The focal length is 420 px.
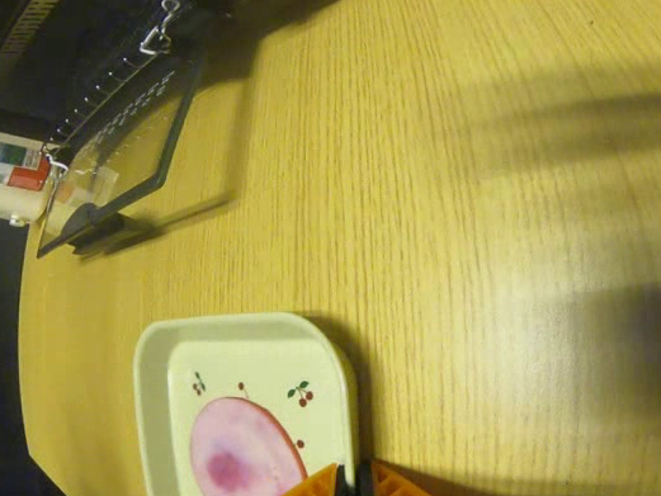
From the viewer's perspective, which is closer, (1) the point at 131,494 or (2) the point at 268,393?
(2) the point at 268,393

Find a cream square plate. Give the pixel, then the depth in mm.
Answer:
(230, 376), 181 mm

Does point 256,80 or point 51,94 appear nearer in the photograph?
point 256,80

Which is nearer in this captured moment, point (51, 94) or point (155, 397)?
point (155, 397)

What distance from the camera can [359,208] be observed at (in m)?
0.166

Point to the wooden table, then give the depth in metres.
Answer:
[615,217], 0.105 metres

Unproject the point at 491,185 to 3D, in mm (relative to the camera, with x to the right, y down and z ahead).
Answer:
(56, -26, 134)

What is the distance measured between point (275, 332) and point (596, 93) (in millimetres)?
167

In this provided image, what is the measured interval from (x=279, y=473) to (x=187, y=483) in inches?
3.17

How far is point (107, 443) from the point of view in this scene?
26.8 centimetres

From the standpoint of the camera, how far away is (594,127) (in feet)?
0.375

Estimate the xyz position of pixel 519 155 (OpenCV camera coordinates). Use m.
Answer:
(0.066, -0.039, 0.130)

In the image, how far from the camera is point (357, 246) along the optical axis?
0.162 m

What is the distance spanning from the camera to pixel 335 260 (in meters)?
0.167

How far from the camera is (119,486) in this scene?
24.8 centimetres

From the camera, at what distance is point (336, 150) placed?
182mm

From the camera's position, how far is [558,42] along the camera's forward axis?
0.127m

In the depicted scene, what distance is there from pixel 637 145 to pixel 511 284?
73 millimetres

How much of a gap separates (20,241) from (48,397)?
446 millimetres
